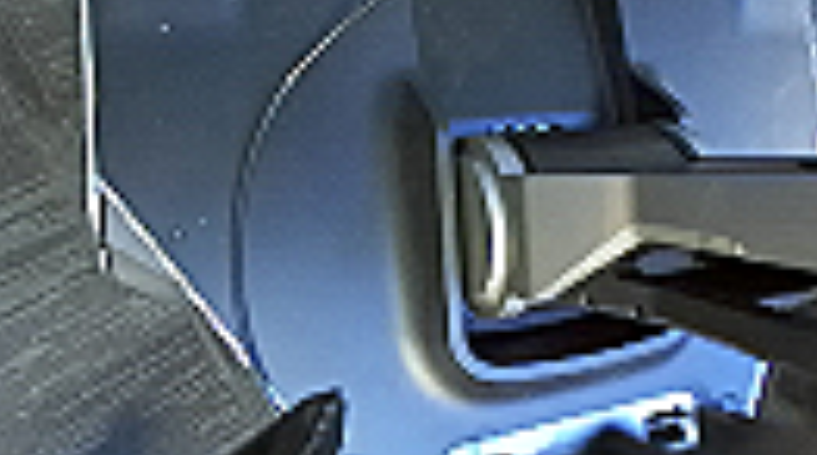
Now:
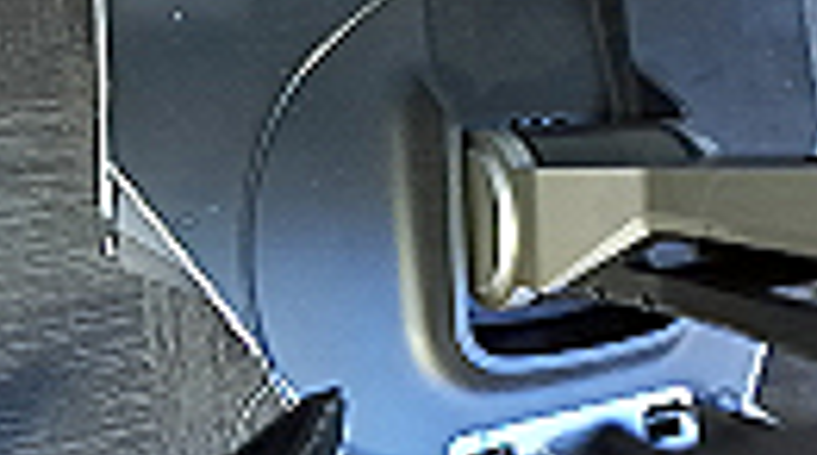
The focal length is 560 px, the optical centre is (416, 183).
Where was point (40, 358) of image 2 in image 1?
[121, 406]
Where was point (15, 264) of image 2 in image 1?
[68, 339]
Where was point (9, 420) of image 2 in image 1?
out of view
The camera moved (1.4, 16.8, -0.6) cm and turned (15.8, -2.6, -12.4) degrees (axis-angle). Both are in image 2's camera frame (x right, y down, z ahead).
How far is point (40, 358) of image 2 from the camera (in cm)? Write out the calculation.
In image 1: (121, 406)
Lens distortion: small
Corrected for the turn = (121, 406) rotated by (-15.8, 2.6, 12.4) degrees = (49, 521)
Disparity in y = 521 - 358 = 163 px
Pixels from centre = 521 - 183 = 338 px
Depth = (focal length · move down - pixels from centre · move ahead) / disparity = (560 · 16.8 - 338 · (-0.6)) / 163 = (9408 - (-202.8)) / 163 = 9610.8 / 163 = 59.0 cm
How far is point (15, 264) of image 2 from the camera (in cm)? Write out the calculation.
In image 1: (68, 339)
Lens distortion: small
Corrected for the turn = (68, 339) rotated by (-15.8, 2.6, 12.4) degrees = (25, 428)
Disparity in y = 428 - 264 = 164 px
Pixels from centre = 428 - 183 = 245 px
Depth = (focal length · move down - pixels from centre · move ahead) / disparity = (560 · 16.8 - 245 · (-0.6)) / 164 = (9408 - (-147)) / 164 = 9555 / 164 = 58.3 cm
